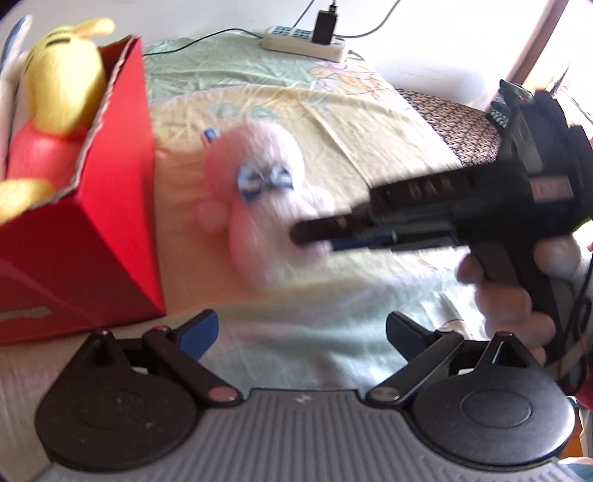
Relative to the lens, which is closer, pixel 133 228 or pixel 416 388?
pixel 416 388

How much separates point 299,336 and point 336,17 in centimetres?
49.9

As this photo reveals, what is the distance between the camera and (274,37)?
0.408 meters

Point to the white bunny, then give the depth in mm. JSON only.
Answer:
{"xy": [259, 208], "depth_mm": 175}

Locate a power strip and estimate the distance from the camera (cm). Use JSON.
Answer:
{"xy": [302, 39], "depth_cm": 41.2}

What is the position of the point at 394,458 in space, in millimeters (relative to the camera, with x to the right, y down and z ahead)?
(17, 40, 39)

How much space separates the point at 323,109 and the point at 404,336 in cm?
31.7

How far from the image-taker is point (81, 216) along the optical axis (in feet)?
0.233

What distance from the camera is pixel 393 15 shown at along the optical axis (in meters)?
0.526

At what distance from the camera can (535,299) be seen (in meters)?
0.112

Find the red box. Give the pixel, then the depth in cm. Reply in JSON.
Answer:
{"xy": [111, 230], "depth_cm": 9.6}

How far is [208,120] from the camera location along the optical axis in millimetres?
285

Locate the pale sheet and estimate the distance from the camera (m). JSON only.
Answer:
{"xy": [371, 111], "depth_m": 0.359}

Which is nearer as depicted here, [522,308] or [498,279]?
[522,308]

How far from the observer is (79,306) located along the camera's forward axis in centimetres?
11.4

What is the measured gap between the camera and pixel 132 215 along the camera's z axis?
136 mm

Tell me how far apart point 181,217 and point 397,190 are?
0.174m

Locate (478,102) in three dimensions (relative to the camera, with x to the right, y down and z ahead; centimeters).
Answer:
(76.7, -63.3, 92.3)

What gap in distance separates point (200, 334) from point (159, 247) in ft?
0.387

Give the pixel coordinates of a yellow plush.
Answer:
(65, 82)

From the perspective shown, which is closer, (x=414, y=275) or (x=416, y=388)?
(x=416, y=388)

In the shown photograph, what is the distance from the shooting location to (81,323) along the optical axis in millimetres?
131
